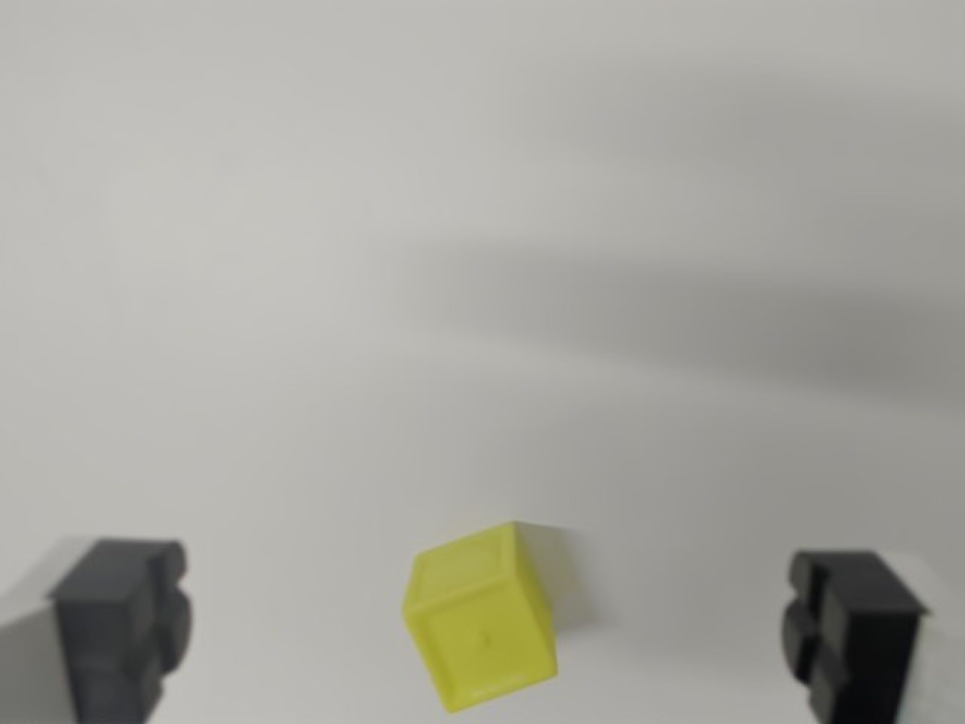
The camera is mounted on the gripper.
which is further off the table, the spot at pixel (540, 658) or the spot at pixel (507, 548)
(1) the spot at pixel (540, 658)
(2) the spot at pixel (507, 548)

(1)

